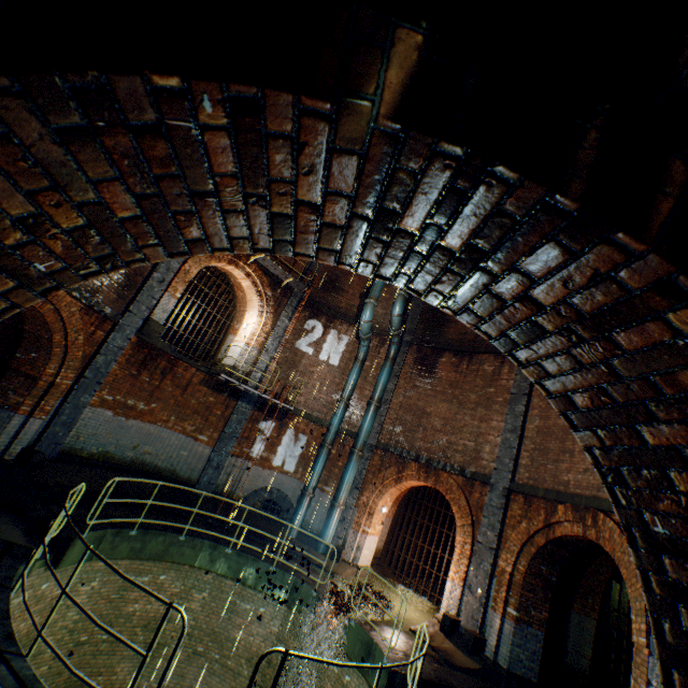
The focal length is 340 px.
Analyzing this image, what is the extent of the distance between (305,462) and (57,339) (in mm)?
9615

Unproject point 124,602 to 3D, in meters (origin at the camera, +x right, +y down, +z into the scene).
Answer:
(-5.81, 6.83, 9.09)

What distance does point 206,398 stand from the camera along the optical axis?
13.6 metres

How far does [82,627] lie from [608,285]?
12.5 meters

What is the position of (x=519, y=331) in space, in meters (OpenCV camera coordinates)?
(0.66, -0.05, 1.29)

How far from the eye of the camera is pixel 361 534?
13.3 metres

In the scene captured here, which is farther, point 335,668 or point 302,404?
point 302,404

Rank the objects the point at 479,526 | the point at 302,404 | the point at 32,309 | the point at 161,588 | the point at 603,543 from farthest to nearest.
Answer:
the point at 302,404
the point at 479,526
the point at 161,588
the point at 32,309
the point at 603,543

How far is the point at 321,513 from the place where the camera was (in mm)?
13898

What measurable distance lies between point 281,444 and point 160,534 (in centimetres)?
585

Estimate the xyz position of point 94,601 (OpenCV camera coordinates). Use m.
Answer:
(-6.18, 6.37, 8.51)

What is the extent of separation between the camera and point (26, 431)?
9.03 metres

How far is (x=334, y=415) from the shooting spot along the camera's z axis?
14867mm

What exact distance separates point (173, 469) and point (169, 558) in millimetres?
3831

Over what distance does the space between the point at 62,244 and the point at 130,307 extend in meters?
11.2

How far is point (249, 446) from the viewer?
14289mm

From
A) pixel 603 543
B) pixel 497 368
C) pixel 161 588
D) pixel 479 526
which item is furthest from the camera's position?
pixel 497 368

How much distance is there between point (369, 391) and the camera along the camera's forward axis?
615 inches

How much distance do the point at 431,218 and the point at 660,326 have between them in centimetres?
67

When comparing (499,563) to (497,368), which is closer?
(499,563)

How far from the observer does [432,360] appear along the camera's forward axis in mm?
15453

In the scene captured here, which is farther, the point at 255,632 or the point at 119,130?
the point at 255,632

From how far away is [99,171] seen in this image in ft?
3.10
